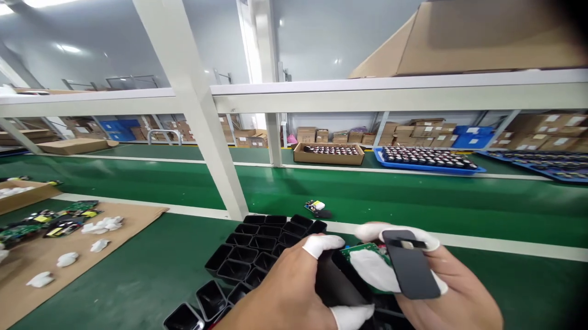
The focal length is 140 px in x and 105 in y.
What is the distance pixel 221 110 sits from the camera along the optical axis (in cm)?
28.0

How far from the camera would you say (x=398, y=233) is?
123 mm

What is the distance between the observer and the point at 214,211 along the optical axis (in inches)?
18.84

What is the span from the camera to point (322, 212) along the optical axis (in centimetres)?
45.5

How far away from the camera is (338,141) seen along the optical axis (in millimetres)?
3067

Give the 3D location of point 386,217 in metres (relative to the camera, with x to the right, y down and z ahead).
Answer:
(0.294, 0.223, 0.445)

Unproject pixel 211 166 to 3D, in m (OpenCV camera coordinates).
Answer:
(-0.177, 0.007, 0.318)

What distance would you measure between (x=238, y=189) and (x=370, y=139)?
346.7cm

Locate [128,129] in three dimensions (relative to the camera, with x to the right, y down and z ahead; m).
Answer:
(-4.390, -1.217, 3.858)

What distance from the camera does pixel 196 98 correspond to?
0.769ft

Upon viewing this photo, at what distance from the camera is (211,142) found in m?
0.281

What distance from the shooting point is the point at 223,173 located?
1.073ft

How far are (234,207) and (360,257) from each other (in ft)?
1.126

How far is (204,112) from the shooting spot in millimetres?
249

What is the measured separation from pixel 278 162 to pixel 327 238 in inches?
26.86

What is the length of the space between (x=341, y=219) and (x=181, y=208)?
542 mm
